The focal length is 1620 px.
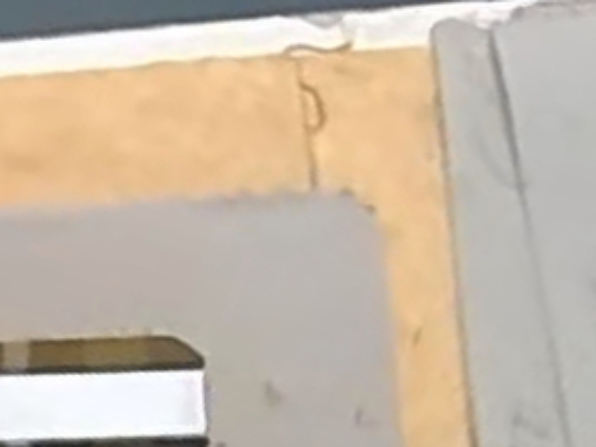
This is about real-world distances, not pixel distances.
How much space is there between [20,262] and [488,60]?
124 mm

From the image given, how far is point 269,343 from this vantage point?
37.3 centimetres

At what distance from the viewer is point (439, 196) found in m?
0.40

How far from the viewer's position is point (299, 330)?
0.38 meters

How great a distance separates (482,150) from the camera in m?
0.40

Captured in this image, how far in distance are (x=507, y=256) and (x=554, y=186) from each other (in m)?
0.02

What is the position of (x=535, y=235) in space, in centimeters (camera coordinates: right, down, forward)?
(5.6, 0.3, 39.3)

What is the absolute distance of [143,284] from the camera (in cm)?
37.5

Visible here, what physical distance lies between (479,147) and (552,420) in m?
0.07

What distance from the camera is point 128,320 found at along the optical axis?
1.224ft

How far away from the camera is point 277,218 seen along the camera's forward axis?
38.4 centimetres

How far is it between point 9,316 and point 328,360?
0.244 feet

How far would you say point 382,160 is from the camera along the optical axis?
1.305 feet

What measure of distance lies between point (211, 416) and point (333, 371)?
0.03m

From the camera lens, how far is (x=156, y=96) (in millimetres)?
390

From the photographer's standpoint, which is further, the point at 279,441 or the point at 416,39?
the point at 416,39

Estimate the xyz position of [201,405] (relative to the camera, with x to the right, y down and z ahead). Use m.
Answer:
(-0.022, 0.042, 0.369)

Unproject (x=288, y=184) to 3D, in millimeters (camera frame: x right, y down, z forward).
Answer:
(-2, -9, 388)

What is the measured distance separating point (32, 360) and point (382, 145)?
0.10 m
